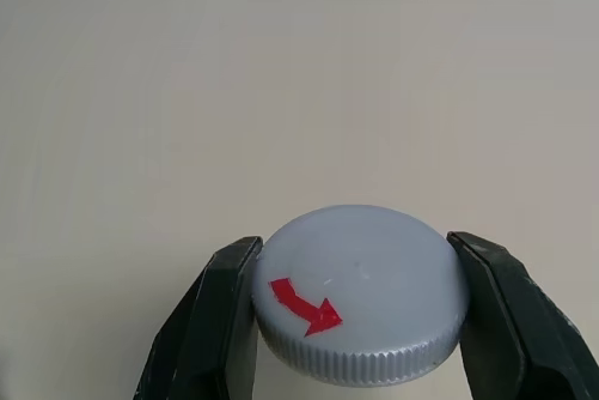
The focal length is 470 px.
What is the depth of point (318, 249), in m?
0.111
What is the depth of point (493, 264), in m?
0.101
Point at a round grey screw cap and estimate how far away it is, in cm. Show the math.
Position in the image: (360, 292)
Edges: (252, 296), (466, 296)
Span in pixels = 466 − 252 = 214 px
Real span ≈ 4.7 cm
Depth = focal length × real span / span in pixels = 470 × 4.7 / 214 = 10.3 cm
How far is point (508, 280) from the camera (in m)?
0.097
